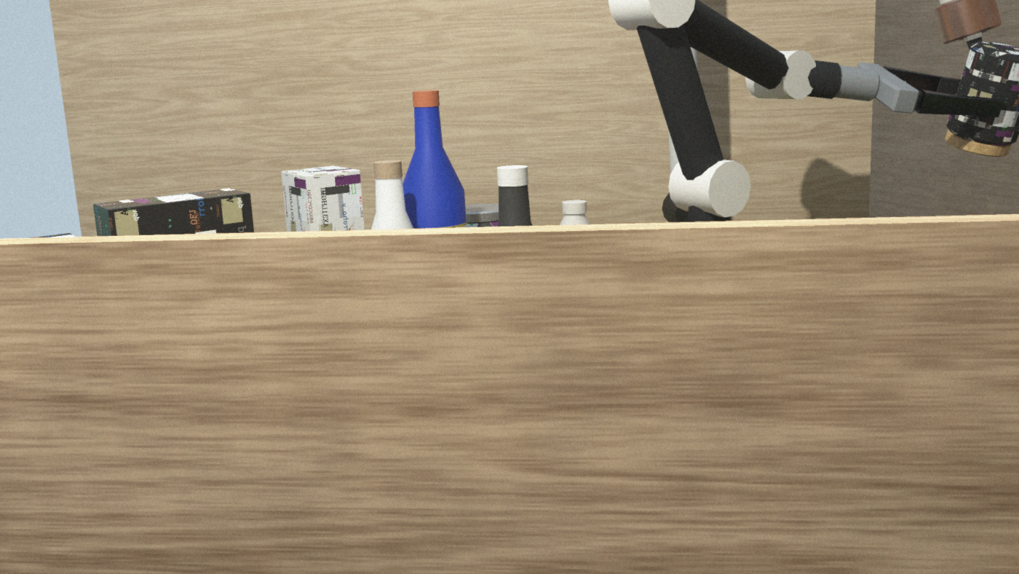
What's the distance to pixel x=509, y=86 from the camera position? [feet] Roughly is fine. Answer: 5
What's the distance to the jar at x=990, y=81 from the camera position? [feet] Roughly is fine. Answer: 4
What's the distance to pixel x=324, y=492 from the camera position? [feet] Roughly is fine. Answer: 2
